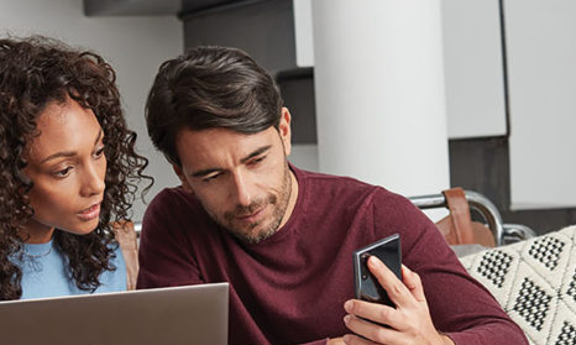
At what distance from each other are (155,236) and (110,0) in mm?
2139

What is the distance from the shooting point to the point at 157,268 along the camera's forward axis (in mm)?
1952

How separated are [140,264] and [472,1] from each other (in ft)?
6.95

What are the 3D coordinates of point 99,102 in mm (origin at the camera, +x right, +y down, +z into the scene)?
(-280, -105, 1707)

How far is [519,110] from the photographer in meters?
4.24

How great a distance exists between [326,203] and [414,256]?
19cm

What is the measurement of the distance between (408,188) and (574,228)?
0.84 m

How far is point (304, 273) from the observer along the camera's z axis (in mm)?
1924

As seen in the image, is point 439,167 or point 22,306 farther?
point 439,167

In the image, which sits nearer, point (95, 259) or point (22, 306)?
point (22, 306)

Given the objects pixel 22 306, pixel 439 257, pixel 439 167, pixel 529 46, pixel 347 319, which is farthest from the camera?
pixel 529 46

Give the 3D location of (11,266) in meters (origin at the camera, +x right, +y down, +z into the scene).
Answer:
(-0.40, 0.14, 1.65)

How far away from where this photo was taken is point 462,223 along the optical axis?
2.60 meters

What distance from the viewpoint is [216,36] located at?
3972 mm

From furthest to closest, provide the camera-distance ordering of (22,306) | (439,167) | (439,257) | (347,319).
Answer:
(439,167) > (439,257) > (347,319) > (22,306)

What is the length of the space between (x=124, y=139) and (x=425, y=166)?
1.43m

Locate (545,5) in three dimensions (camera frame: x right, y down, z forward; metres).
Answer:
(0.96, -0.62, 4.24)

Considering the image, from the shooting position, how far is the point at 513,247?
2240 millimetres

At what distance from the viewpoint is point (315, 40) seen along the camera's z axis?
3.13 metres

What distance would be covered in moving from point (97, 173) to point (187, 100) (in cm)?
24

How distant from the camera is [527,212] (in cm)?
373

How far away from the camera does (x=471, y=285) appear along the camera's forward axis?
74.2 inches
